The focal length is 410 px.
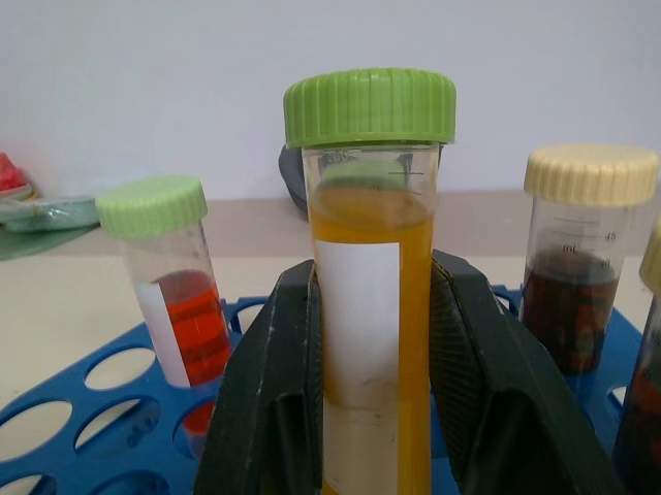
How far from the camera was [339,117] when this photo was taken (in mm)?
70

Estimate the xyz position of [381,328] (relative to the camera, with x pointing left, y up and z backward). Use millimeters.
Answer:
(-11, -16, -79)

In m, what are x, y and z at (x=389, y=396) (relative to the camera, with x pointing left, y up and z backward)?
(-0.013, -0.031, -0.083)

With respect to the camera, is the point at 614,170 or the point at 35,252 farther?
the point at 35,252

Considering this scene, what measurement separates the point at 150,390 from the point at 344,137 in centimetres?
12.6

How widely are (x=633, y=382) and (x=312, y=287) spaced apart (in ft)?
0.258

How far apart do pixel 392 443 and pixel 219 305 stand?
0.094 m

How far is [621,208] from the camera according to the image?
0.395 ft

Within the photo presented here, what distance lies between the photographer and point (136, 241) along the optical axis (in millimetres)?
130

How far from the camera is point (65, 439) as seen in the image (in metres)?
0.130

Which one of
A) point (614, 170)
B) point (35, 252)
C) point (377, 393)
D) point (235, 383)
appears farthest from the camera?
point (35, 252)

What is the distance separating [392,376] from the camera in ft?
0.268

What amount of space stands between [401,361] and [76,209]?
570mm

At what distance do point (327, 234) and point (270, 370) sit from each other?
29mm

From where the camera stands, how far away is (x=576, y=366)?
14.3 cm

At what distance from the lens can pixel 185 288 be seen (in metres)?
0.142

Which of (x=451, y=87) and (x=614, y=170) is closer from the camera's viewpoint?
(x=451, y=87)

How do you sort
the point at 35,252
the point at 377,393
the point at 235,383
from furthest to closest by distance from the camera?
the point at 35,252 > the point at 377,393 > the point at 235,383

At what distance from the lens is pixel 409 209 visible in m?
0.076

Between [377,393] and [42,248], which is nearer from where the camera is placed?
[377,393]

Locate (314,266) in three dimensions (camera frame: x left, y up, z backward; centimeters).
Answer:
(0.2, -0.4, -8.7)

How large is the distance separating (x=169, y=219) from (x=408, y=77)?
9.1 cm

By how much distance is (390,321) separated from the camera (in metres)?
0.079
